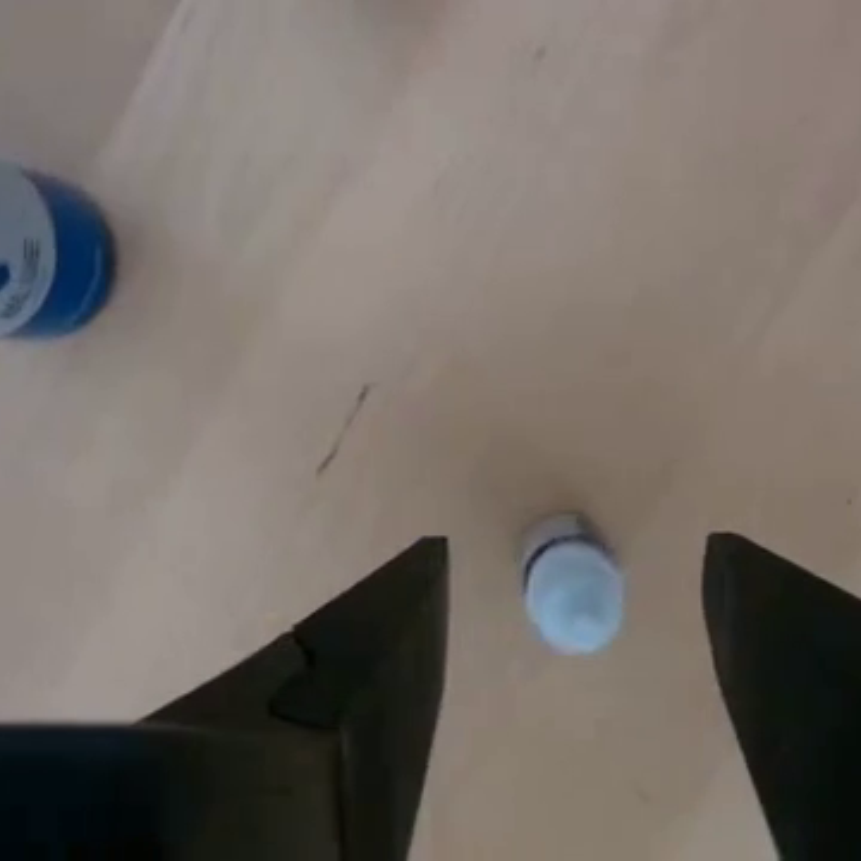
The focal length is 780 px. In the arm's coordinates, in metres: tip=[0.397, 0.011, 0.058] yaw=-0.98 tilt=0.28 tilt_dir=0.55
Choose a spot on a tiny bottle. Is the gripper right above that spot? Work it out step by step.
Tiny bottle: at (572, 587)
Where the gripper would land: (560, 513)
Gap right in the image ≈ 0.001 m
Gap up in the image ≈ -0.008 m
Image right, in the arm's axes = (cos(yaw), sin(yaw)) = (cos(-0.98), sin(-0.98)) = (0.557, -0.830)
Image up, in the arm's axes = (-sin(yaw), cos(yaw)) = (0.830, 0.557)
Move = gap right * image right + gap up * image up = 0.001 * (0.557, -0.830) + (-0.008) * (0.830, 0.557) = (-0.006, -0.005) m
Goal = tip + move = (0.397, 0.011) + (-0.006, -0.005) = (0.391, 0.006) m
Length of the move = sqrt((-0.006)^2 + (-0.005)^2) = 0.008 m
Lined up (within 0.02 m)? 0.008 < 0.02, so yes
